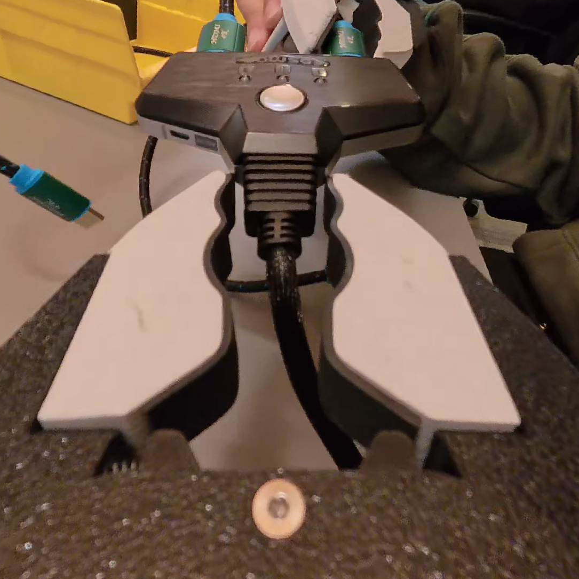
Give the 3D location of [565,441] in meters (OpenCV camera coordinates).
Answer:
(0.038, 0.020, 0.065)

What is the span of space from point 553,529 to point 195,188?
0.316 feet

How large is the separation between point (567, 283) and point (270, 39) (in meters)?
0.253

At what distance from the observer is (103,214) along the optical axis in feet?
0.924

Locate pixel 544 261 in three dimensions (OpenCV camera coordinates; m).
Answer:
(0.191, -0.025, 0.327)

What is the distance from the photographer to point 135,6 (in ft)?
1.536

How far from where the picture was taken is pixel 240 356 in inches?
9.14

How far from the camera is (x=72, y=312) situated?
80 mm

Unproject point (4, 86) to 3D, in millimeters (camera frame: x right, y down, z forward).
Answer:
(-269, -193, 371)

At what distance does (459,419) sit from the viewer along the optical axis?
0.067 m

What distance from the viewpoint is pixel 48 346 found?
0.075 metres

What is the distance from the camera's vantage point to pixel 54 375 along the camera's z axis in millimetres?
71

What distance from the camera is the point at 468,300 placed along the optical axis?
0.084m

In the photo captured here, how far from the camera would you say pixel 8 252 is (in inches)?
9.73
